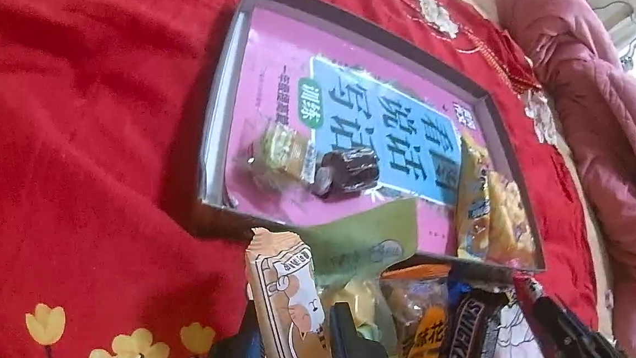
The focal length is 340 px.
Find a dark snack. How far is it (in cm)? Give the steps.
Location: (347, 172)
Opposite edges: (341, 150), (348, 195)
Apparent size = sqrt((348 - 341)**2 + (195 - 150)**2) = 46 px
True size ~ 2.7 cm
Distance = focal length * true size / apparent size = 340 * 2.7 / 46 = 20.0 cm
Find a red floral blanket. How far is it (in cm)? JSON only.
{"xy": [36, 100], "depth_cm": 14.6}
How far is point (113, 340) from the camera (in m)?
0.123
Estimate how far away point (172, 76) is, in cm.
18.9
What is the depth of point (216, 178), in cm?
18.0
